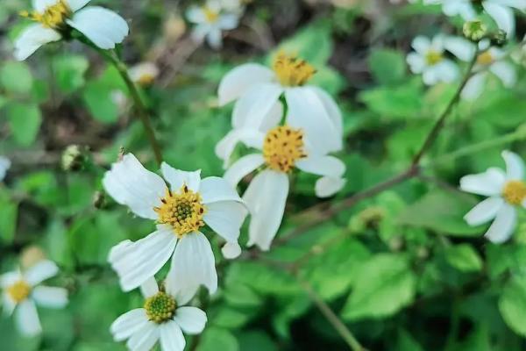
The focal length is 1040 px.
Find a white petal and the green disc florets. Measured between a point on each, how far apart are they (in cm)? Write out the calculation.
White petal: pixel (266, 206), depth ~ 25.8 cm
Green disc florets: pixel (160, 307), depth ~ 24.2 cm
Gap in the image plane ~ 3.4 cm
Depth gap = 25.8 - 24.2 = 1.6 cm
Straight-line distance = sqrt(gap in the image plane**2 + depth gap**2) = sqrt(3.4**2 + 1.6**2) = 3.8 cm
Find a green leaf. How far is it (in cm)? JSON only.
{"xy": [380, 288], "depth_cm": 28.8}
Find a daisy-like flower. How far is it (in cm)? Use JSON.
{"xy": [173, 224], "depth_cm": 23.4}
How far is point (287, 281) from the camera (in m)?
0.310
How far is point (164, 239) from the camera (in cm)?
23.4
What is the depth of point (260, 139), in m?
0.263
